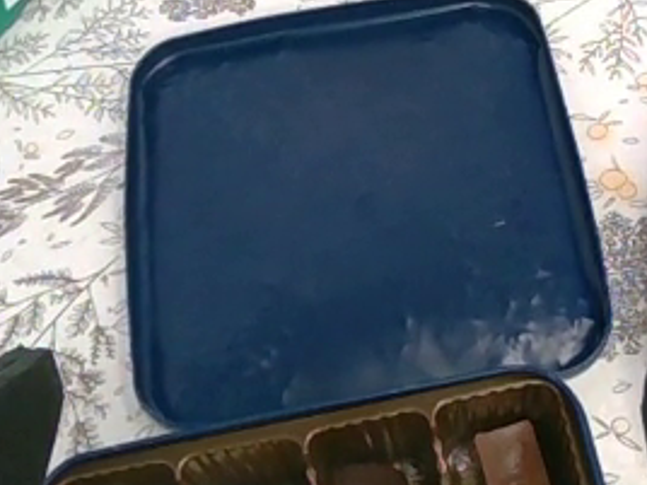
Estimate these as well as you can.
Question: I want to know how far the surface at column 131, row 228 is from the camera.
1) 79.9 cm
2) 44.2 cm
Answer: 2

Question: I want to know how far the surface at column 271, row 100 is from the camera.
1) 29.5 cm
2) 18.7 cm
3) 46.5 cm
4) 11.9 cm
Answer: 3

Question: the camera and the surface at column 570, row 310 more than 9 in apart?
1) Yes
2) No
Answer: 1

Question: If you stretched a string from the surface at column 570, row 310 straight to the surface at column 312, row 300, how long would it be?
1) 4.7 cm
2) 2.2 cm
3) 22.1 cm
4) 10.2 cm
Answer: 4

